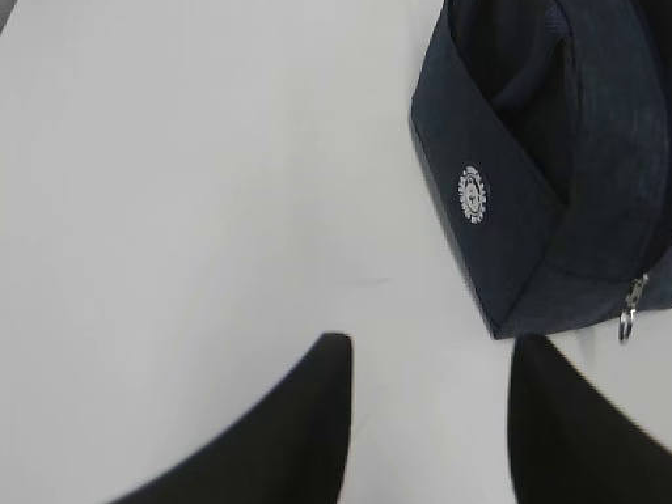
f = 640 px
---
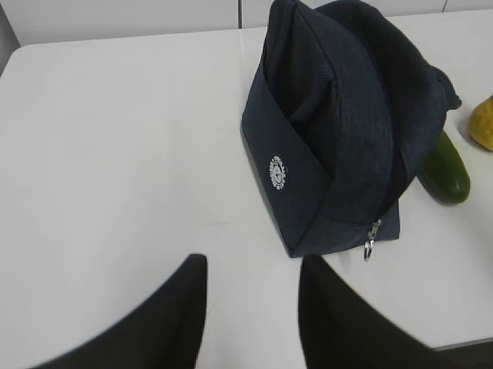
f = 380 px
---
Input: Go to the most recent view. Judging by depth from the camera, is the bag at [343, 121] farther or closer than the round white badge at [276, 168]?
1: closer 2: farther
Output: 1: closer
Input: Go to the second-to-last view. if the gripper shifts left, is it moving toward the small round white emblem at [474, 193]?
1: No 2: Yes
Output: 1: No
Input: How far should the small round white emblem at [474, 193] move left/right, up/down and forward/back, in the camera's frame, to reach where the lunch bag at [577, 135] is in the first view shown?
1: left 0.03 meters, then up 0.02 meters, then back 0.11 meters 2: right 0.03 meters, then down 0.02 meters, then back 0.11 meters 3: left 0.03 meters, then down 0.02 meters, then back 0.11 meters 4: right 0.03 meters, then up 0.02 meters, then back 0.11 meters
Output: 4: right 0.03 meters, then up 0.02 meters, then back 0.11 meters
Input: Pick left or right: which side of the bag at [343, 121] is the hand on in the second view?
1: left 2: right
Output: 1: left
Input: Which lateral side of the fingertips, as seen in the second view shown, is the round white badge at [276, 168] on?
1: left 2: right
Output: 2: right
